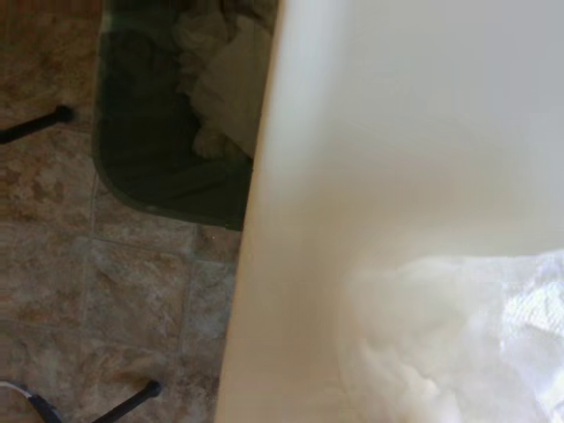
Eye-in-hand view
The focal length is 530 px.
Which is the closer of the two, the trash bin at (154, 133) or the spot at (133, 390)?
It's the trash bin at (154, 133).
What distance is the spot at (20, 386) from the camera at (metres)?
I'd estimate 1.118 m.
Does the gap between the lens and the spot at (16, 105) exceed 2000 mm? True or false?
False.
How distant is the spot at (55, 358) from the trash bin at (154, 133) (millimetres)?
approx 622 mm
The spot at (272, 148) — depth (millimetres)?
Its depth is about 185 mm.
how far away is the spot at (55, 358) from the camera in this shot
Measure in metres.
Roughly 1.098 m from the viewpoint.
